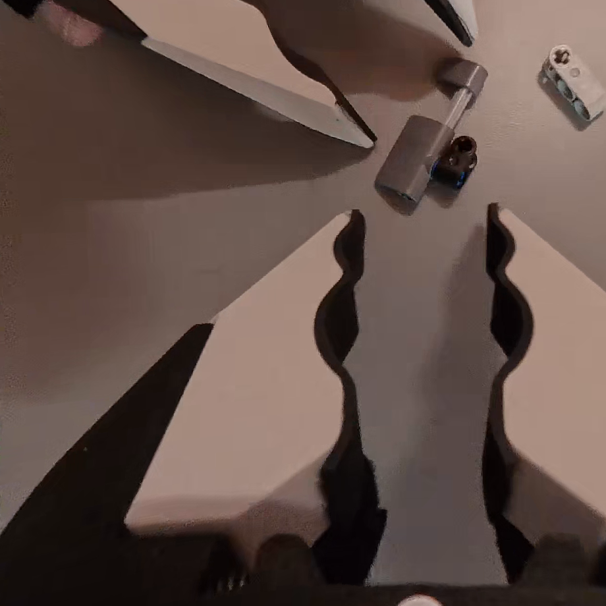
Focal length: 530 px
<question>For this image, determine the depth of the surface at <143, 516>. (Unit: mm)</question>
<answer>About 71mm</answer>
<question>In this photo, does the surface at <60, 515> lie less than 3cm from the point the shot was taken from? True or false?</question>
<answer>False</answer>
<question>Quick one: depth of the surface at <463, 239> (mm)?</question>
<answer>About 154mm</answer>
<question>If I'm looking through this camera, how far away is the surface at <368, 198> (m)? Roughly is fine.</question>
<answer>About 0.16m</answer>
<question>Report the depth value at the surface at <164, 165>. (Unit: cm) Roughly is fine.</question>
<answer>About 17cm</answer>
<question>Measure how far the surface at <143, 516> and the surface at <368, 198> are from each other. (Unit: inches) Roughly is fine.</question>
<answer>About 4in</answer>
